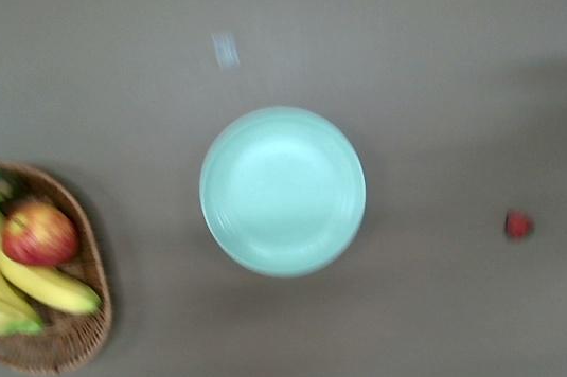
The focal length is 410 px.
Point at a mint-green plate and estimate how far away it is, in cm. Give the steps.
Position in the image: (281, 175)
Opposite edges: (282, 107), (282, 275)
Span in the image = 275 - 107 = 168 px
Real span: about 20.1 cm
Depth = focal length * real span / span in the image = 410 * 20.1 / 168 = 49.1 cm
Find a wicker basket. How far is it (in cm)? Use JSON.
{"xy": [69, 341], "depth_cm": 54.9}
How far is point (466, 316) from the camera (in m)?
0.559
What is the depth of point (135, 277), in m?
0.543
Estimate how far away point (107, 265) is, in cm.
53.8
